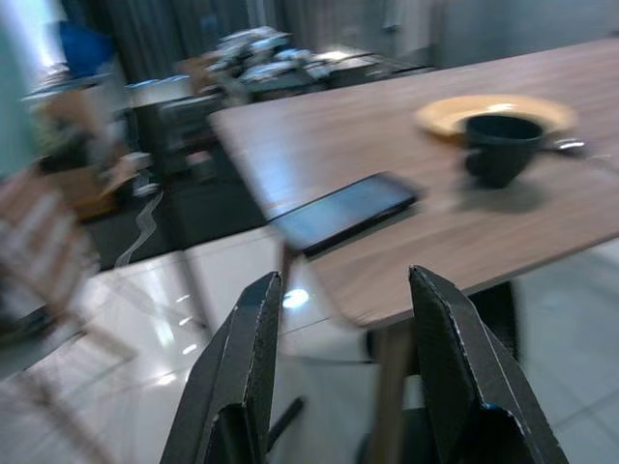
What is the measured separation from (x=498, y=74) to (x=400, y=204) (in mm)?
646

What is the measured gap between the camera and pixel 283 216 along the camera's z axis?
0.399 m

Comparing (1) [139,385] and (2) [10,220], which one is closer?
(2) [10,220]

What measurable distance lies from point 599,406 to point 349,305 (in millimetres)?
942

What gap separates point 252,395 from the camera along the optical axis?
0.070 metres

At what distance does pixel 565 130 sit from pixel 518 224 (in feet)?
0.925

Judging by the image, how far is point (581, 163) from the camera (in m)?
0.462

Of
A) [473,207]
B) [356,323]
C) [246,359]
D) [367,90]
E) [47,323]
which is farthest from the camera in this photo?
[367,90]

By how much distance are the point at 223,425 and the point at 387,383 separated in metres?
0.429

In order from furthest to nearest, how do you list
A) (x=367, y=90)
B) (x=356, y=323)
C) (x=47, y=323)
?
1. (x=367, y=90)
2. (x=47, y=323)
3. (x=356, y=323)

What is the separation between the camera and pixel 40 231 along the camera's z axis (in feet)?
2.415

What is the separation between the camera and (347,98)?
0.805 meters

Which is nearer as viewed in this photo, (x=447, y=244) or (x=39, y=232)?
(x=447, y=244)

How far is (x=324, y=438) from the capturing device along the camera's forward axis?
86.5 cm

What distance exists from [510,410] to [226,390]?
47mm

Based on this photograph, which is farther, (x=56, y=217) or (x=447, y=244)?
(x=56, y=217)

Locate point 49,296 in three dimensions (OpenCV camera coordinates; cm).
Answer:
(-45.8, 11.7, 67.4)

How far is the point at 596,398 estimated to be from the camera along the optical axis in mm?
910

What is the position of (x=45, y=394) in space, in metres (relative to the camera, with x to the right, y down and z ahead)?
(-0.539, 0.336, 0.782)

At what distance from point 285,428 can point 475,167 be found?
0.714 m

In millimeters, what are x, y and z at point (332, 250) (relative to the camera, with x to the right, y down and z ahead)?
(17, 19, 351)

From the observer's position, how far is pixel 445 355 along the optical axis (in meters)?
0.078

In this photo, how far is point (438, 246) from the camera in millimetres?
344
